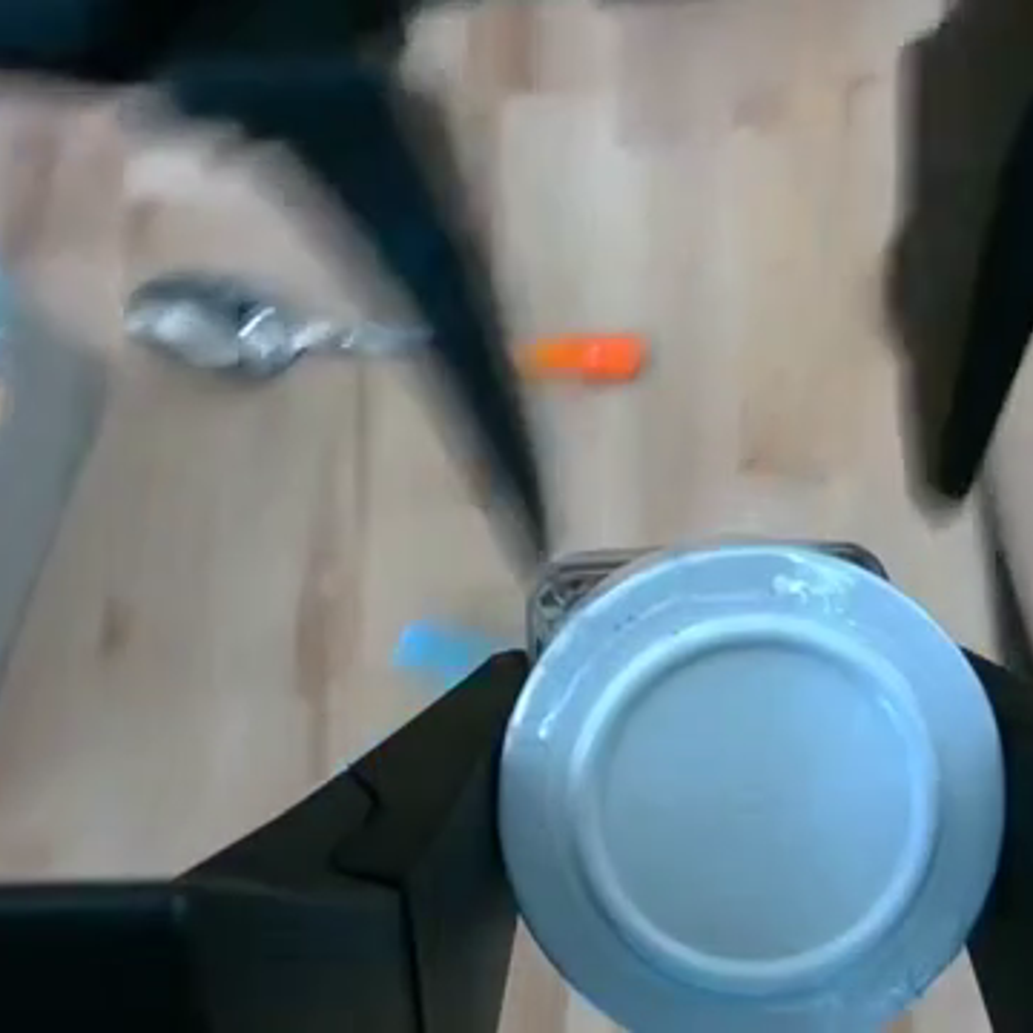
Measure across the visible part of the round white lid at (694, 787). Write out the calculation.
True size ~ 4.4 cm
Endpoints: (500, 787), (1000, 787)
Size in pixels = 1000 - 500 = 500 px
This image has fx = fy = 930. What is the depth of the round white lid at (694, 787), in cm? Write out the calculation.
Depth = focal length * true size / size in pixels = 930 * 4.4 / 500 = 8.2 cm
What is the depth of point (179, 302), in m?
0.30
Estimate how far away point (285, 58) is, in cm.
10.0
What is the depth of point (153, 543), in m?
0.32
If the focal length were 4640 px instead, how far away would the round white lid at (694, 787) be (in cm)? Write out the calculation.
Depth = focal length * true size / size in pixels = 4640 * 4.4 / 500 = 40.8 cm
